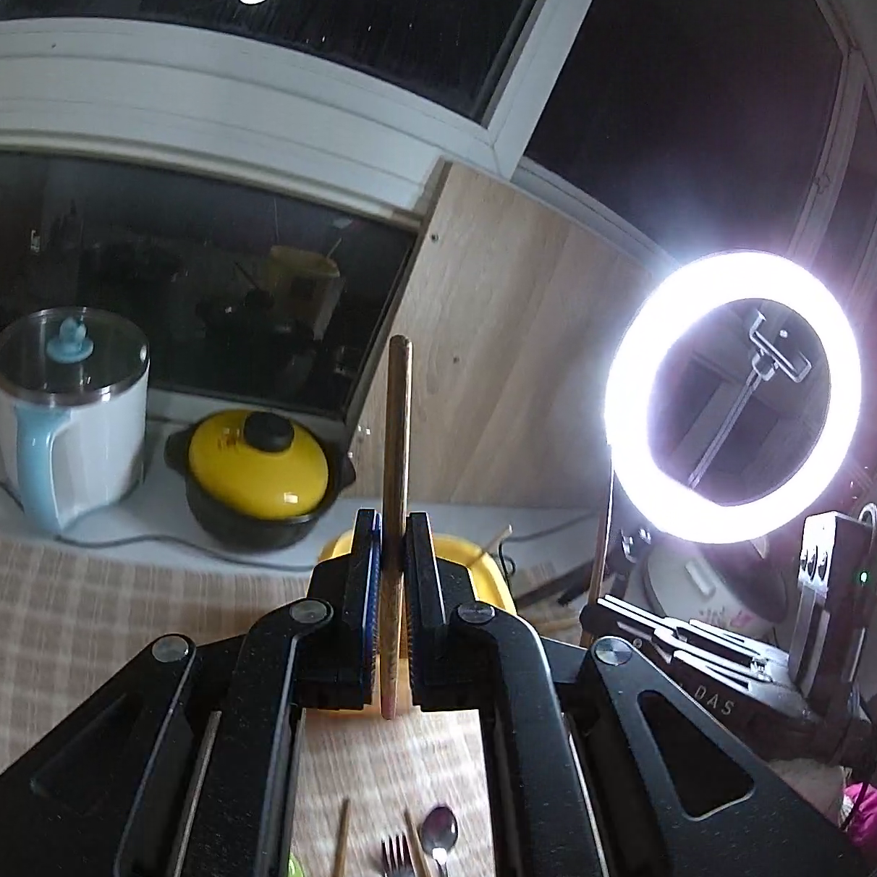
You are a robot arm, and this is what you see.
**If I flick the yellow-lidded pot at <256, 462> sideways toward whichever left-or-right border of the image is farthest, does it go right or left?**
right

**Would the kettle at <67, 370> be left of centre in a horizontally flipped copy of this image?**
no

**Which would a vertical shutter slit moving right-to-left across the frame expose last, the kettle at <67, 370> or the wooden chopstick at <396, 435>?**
the kettle

